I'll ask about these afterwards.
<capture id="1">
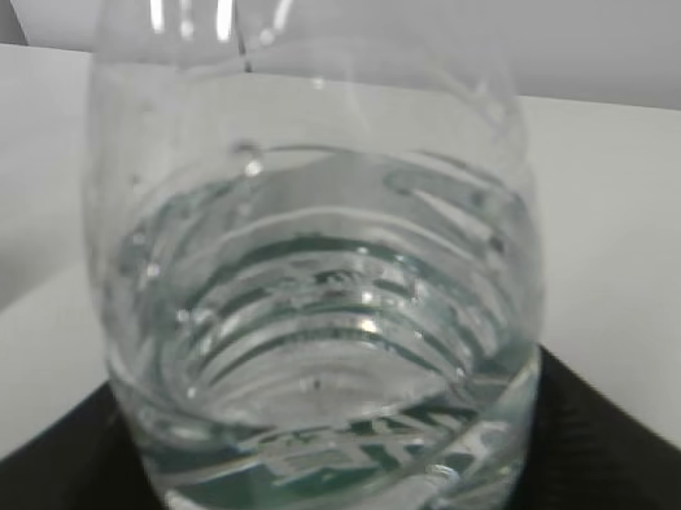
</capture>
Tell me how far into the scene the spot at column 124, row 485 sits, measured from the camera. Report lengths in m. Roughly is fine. 0.09 m
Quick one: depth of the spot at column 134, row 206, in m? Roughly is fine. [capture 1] 0.33 m
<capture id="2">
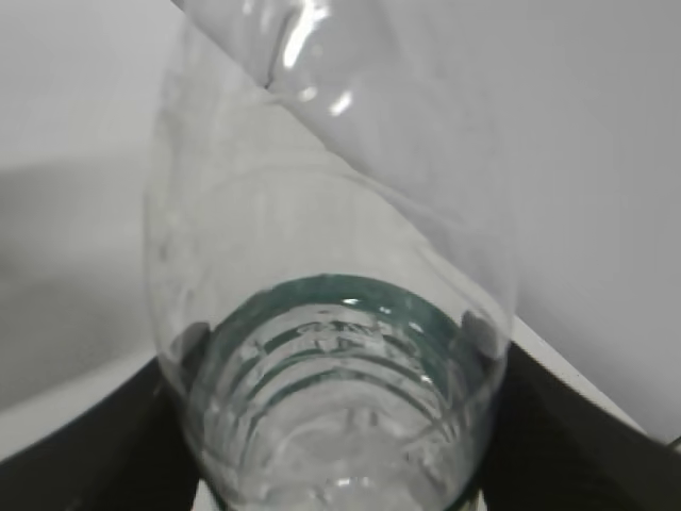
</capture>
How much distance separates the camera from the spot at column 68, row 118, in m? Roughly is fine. 0.35 m
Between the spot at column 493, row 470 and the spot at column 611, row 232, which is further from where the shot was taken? the spot at column 611, row 232
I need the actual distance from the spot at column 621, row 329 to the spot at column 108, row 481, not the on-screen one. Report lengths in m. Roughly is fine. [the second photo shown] 0.33 m
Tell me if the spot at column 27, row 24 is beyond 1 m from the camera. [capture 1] nope
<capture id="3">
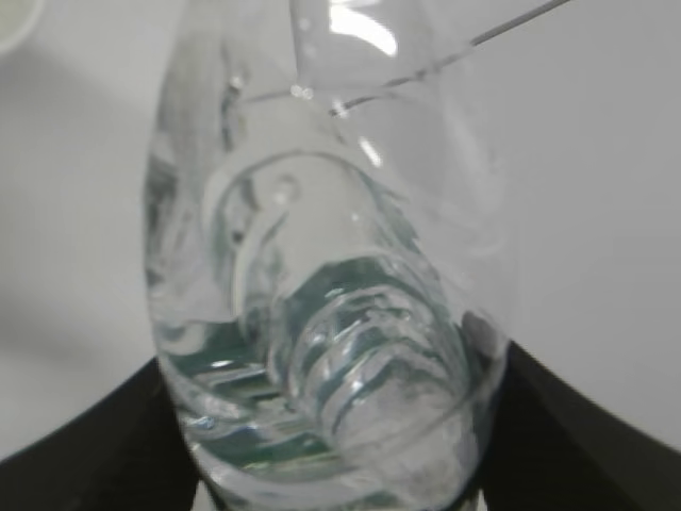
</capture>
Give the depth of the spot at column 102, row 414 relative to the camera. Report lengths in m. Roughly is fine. 0.08 m
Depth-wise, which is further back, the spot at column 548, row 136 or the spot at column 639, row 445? the spot at column 548, row 136
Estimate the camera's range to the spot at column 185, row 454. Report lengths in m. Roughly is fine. 0.10 m
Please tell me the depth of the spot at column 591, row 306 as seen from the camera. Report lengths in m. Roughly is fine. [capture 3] 0.33 m
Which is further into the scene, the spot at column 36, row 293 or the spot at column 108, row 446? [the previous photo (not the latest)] the spot at column 36, row 293
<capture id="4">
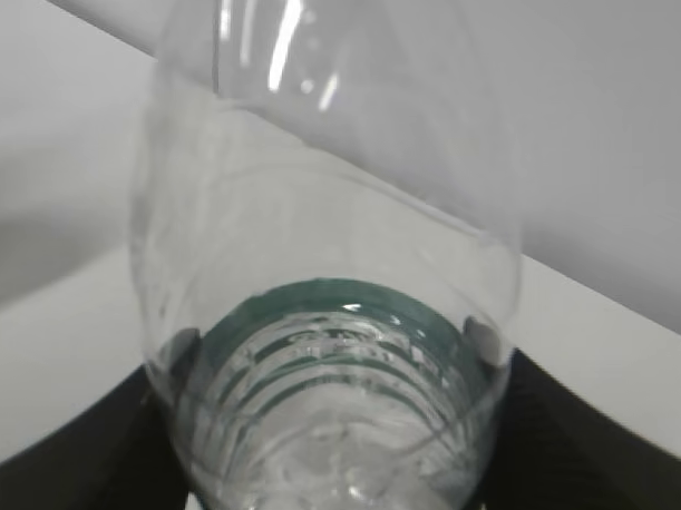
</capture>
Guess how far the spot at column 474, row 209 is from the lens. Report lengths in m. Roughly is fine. 0.34 m
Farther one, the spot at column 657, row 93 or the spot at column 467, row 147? the spot at column 467, row 147
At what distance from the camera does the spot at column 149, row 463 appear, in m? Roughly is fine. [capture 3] 0.08 m
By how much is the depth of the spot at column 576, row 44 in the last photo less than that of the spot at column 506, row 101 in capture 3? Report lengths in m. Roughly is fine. 0.12 m
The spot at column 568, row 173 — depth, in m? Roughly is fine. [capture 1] 0.29 m
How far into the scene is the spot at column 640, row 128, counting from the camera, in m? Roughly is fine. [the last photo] 0.27 m
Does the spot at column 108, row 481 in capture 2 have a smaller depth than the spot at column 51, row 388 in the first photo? yep
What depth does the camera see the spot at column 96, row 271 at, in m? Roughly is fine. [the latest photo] 0.30 m
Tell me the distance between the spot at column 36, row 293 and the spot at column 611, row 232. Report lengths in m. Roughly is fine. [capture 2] 0.31 m
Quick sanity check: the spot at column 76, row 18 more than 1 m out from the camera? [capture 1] nope
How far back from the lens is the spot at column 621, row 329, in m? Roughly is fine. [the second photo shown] 0.32 m
